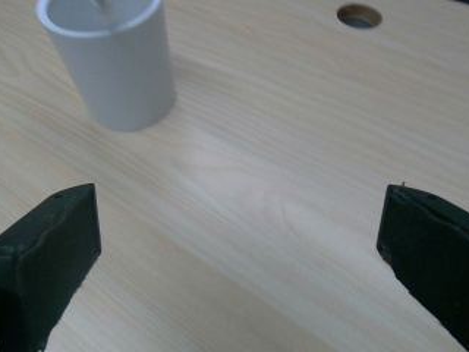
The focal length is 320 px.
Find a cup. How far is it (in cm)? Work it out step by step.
Pixel: (109, 62)
Endpoints: (66, 68), (171, 55)
Apparent size = √((171 − 66)² + (68 − 55)²) = 106 px
Real size ≈ 7.8 cm
Depth = focal length × real size ÷ apparent size = 320 × 7.8 ÷ 106 = 23.5 cm
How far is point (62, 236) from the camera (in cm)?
7.2
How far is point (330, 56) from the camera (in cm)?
32.3
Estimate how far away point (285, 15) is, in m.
0.362
